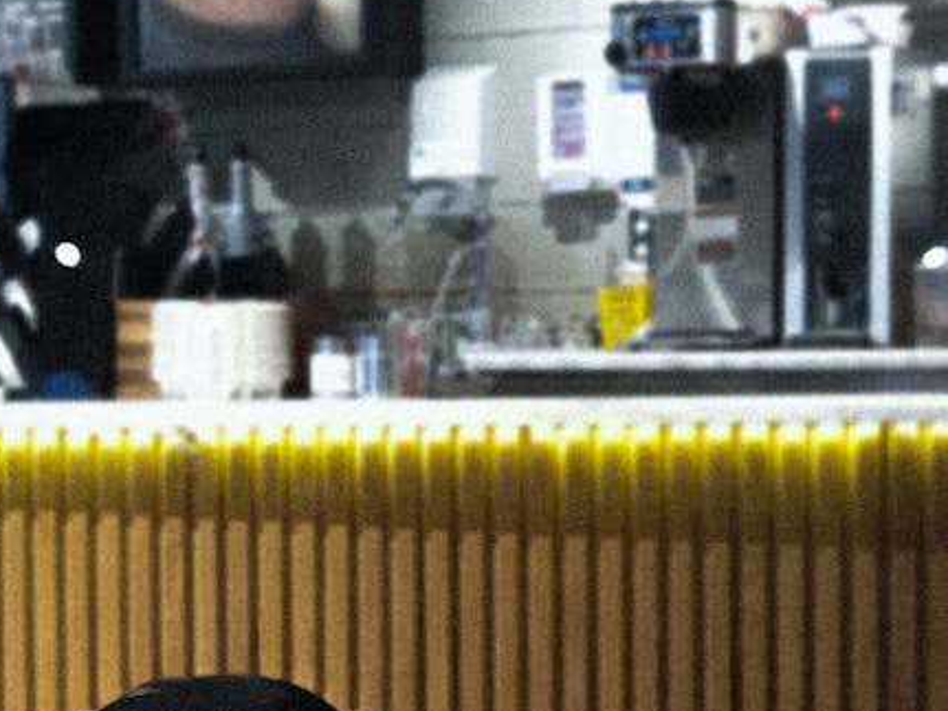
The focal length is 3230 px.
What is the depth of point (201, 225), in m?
6.992
